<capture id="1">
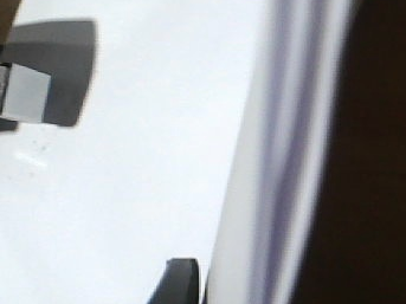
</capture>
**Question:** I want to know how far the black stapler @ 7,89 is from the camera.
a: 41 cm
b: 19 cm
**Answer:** b

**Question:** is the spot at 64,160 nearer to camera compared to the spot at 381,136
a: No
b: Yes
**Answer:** a

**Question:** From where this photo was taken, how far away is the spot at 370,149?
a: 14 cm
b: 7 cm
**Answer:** a

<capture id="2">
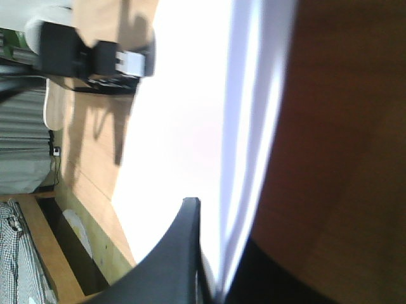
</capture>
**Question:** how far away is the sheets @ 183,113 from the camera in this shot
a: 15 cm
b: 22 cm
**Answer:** b

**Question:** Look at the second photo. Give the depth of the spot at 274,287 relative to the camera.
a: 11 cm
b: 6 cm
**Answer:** b

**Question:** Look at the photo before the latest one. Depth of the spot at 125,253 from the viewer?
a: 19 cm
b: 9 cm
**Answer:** a

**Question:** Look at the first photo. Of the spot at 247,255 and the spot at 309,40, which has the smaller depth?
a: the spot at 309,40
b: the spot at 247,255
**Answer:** b

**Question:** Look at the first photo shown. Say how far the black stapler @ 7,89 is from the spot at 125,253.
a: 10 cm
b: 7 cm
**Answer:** b

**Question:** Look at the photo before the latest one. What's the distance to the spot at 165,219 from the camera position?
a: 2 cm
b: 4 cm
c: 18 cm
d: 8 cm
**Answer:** c

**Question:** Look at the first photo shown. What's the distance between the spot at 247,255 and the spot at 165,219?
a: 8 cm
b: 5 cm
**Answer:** b

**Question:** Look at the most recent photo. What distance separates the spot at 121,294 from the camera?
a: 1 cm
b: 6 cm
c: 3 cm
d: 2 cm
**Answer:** b

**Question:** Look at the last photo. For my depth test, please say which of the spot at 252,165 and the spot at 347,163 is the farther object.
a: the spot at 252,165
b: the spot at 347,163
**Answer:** a

